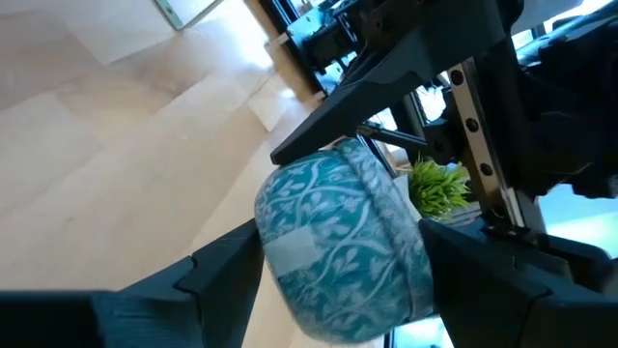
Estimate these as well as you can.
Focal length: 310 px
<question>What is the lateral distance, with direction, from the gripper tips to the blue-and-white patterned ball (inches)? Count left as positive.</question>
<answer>+0.1</answer>
